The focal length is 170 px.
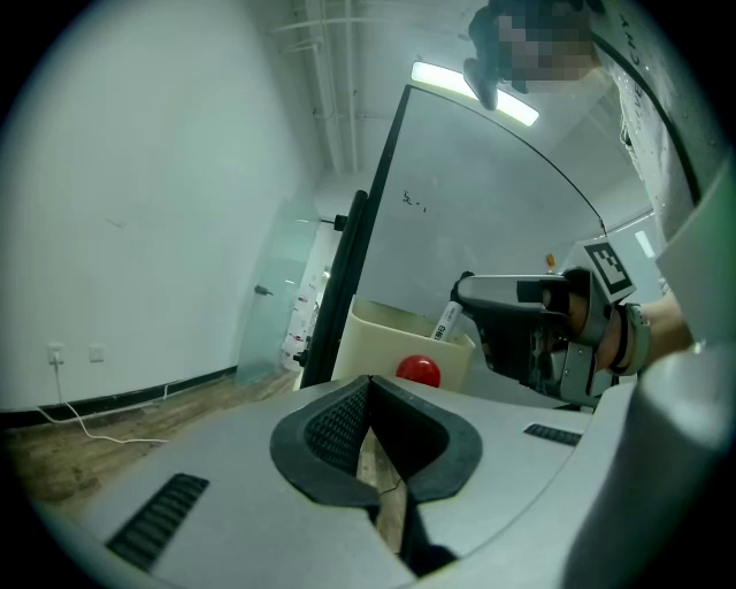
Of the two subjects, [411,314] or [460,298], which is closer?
[460,298]

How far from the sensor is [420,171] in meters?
0.281

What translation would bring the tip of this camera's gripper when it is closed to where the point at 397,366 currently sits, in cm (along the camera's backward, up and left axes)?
(-1.0, 0.1, -1.3)

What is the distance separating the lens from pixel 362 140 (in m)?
2.107

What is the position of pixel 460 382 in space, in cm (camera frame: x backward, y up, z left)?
(-12.7, -7.5, -7.8)

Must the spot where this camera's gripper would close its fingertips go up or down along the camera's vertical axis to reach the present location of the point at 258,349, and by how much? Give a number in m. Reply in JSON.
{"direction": "down", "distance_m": 0.644}

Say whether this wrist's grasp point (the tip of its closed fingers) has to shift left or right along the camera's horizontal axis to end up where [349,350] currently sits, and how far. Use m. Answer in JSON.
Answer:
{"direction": "left", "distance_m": 0.022}

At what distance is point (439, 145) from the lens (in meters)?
0.303

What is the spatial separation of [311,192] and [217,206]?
5.459 ft

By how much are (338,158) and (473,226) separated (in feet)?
9.740

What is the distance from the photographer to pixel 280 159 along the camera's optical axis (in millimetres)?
1534

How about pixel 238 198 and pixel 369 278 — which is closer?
pixel 369 278

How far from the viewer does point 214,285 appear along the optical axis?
1.232 meters

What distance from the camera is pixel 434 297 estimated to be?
24.8cm

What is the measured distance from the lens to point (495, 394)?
23.4 cm

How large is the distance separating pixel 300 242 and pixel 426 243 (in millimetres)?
2480

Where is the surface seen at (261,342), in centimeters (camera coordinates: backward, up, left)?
(-197.0, -61.6, 135.2)

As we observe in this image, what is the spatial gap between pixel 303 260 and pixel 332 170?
1.707 meters

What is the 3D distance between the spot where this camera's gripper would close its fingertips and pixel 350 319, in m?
0.045

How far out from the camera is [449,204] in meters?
0.277

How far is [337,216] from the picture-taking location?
9.68 inches

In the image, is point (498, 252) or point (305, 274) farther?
point (305, 274)

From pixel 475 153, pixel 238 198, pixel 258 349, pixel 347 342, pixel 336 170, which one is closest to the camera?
pixel 347 342

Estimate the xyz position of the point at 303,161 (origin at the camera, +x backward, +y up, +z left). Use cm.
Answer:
(-194.5, 180.0, 88.1)

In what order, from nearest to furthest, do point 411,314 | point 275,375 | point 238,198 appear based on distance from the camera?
point 411,314
point 238,198
point 275,375

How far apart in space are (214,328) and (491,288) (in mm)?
1965

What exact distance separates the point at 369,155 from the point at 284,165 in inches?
55.14
